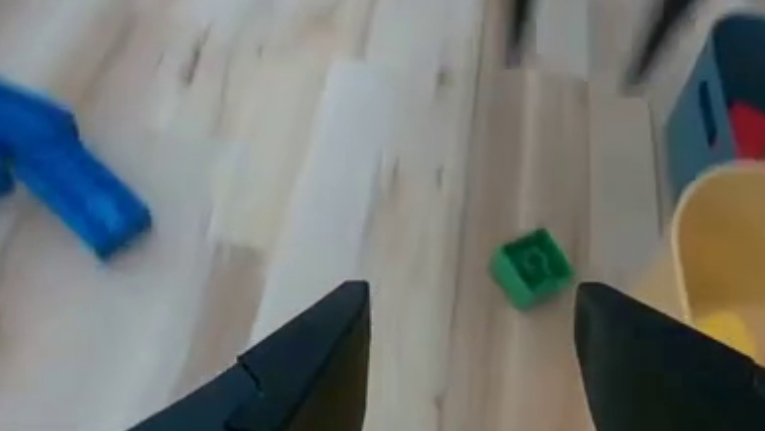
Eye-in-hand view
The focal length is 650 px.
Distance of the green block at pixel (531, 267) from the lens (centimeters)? The camera is 34.3 centimeters from the green block at pixel (531, 267).
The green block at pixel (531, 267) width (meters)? 0.037 meters or so.
